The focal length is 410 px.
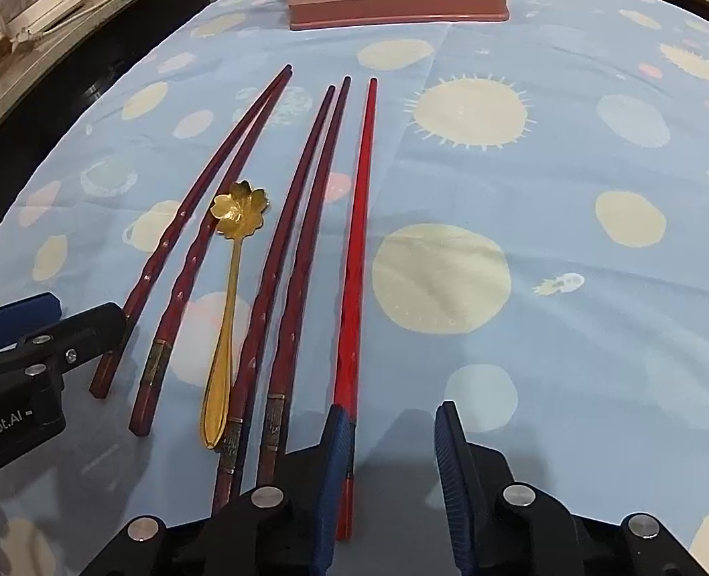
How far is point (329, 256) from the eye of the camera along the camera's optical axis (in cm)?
17.2

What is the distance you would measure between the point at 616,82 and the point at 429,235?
0.607 ft

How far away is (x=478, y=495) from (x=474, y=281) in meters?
0.10

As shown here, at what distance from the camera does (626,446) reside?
111 mm

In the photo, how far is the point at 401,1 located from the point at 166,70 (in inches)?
8.47

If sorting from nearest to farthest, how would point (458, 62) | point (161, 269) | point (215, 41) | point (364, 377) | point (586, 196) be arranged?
point (364, 377) < point (586, 196) < point (161, 269) < point (458, 62) < point (215, 41)

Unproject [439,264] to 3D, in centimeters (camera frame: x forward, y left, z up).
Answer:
(16.1, -3.3, 0.9)

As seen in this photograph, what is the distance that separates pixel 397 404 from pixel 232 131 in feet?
0.63

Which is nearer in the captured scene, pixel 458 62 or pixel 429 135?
pixel 429 135

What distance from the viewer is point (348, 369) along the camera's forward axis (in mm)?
143

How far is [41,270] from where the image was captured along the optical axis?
0.21 m

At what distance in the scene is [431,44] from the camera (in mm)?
255

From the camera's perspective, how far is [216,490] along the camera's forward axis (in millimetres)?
128

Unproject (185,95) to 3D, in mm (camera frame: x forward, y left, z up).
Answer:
(278, 133, 149)

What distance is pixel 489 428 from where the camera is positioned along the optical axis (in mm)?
125

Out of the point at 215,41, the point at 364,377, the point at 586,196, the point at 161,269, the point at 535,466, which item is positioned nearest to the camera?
the point at 535,466

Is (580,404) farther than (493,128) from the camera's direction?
No

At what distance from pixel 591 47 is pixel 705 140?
116 mm

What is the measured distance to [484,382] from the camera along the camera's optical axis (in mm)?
134

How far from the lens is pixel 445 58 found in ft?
0.79

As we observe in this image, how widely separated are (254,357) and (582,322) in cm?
12.4

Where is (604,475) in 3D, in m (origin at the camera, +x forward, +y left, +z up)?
(0.108, -0.081, -0.061)

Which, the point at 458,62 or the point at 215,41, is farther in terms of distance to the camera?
the point at 215,41
